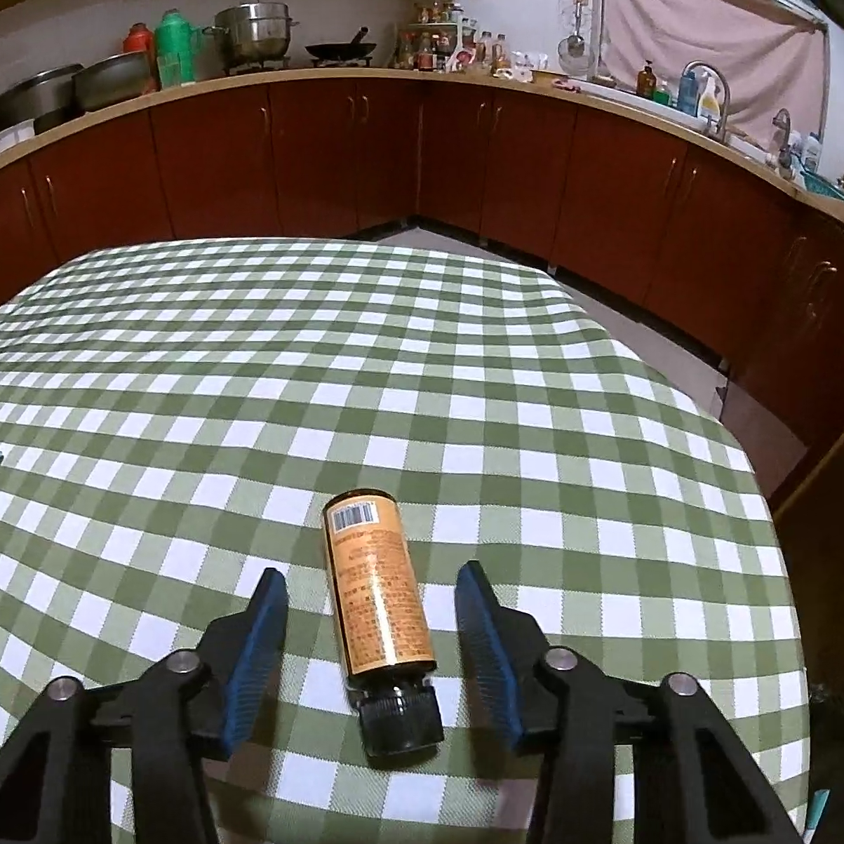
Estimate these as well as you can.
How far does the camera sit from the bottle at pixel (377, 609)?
4.0in
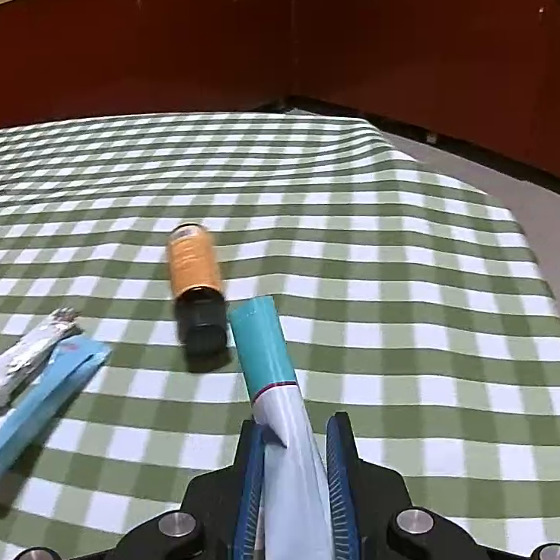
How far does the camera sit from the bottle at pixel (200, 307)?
7.2in
